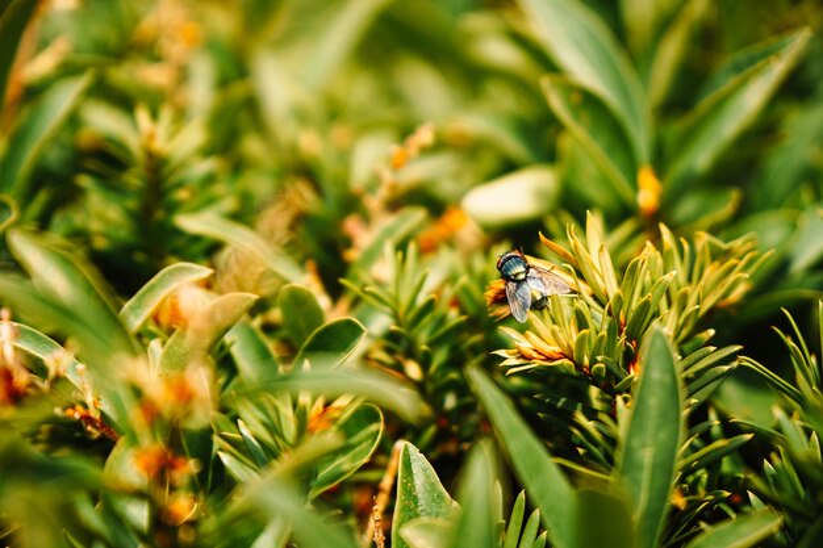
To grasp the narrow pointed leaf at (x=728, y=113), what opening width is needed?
0.9 centimetres.
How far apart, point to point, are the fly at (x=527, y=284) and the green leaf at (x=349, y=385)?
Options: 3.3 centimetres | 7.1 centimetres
3.3 centimetres
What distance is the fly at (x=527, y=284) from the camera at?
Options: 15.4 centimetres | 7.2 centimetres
15.4 centimetres
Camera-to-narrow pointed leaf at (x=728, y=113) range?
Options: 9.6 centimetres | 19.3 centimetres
19.3 centimetres
